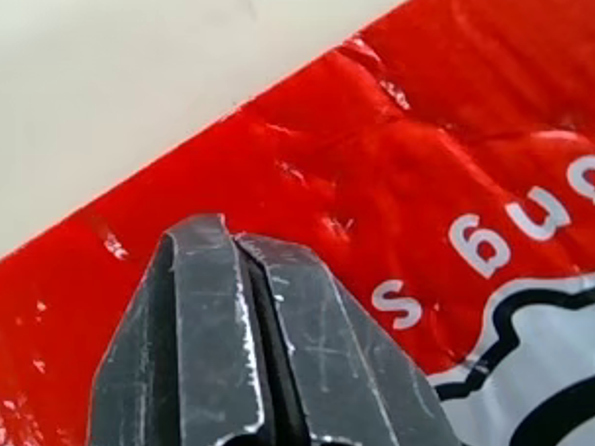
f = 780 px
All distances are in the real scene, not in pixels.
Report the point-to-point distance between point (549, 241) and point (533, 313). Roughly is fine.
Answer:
That's roughly 10 mm.
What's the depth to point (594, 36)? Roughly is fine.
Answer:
I'd estimate 121 mm.
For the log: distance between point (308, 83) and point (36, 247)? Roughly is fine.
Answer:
About 54 mm.
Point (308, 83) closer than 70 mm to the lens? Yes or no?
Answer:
no
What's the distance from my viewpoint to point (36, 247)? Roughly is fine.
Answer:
It's roughly 129 mm from the lens.
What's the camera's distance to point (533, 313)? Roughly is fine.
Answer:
109 mm from the camera.
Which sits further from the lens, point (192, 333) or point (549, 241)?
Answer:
Point (549, 241).
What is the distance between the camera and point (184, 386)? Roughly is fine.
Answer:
It's roughly 65 mm from the lens.
